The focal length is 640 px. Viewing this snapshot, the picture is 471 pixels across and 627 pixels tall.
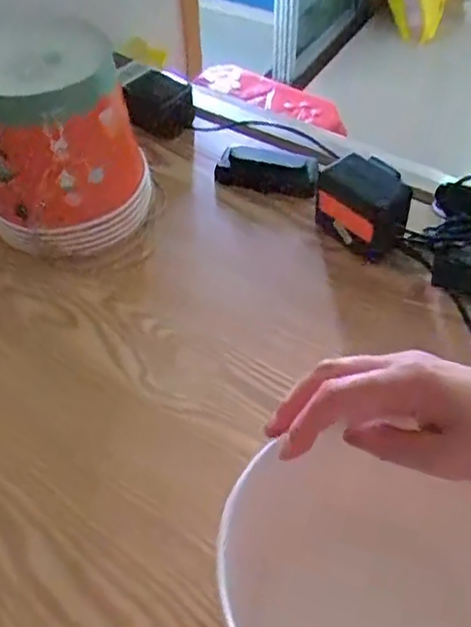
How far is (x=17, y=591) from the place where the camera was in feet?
1.435

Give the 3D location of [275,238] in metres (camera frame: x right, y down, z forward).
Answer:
(0.040, -0.077, 0.645)

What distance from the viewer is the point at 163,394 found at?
53.0 centimetres

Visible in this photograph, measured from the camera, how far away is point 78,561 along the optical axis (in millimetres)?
449

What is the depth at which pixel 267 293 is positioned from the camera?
612 mm

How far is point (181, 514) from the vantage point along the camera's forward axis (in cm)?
46.5

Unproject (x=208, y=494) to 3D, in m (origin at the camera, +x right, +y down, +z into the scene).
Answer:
(-0.020, 0.131, 0.472)

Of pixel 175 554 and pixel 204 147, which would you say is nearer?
pixel 175 554

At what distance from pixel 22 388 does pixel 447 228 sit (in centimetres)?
39.2

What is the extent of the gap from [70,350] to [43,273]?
93mm

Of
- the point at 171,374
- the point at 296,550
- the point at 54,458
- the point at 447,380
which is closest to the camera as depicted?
the point at 447,380

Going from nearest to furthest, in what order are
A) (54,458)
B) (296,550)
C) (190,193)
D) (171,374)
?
(296,550), (54,458), (171,374), (190,193)

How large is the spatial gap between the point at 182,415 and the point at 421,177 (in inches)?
15.78

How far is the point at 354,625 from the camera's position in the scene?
43.3cm

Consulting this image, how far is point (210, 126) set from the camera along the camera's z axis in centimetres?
73.5

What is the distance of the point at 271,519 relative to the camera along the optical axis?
445 millimetres

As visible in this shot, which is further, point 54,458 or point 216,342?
point 216,342

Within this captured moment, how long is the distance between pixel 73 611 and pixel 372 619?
195mm

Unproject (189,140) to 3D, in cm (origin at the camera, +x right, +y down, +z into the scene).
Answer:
(-5.4, -20.1, 73.0)

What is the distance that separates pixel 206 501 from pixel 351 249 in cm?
27.3

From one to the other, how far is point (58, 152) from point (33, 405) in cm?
21.6

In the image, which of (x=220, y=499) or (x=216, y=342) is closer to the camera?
(x=220, y=499)

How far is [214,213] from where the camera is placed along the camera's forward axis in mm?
659
